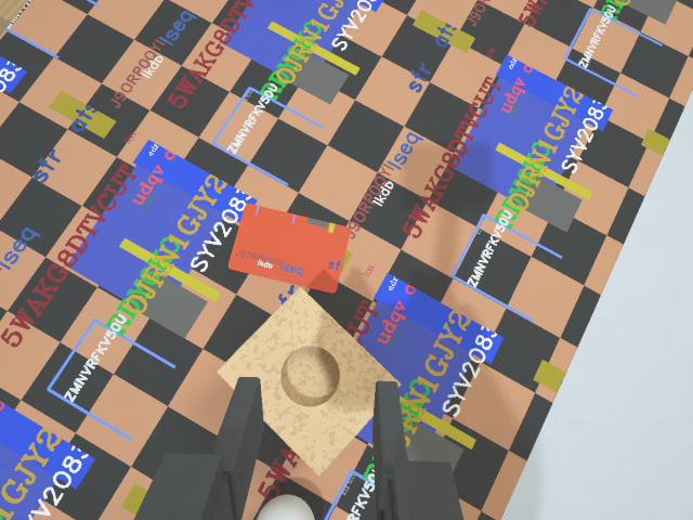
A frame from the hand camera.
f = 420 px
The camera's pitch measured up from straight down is 10 degrees.
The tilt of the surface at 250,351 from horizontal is 0 degrees.
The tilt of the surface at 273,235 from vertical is 90 degrees.
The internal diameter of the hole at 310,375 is 36mm.
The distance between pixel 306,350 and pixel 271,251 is 93mm.
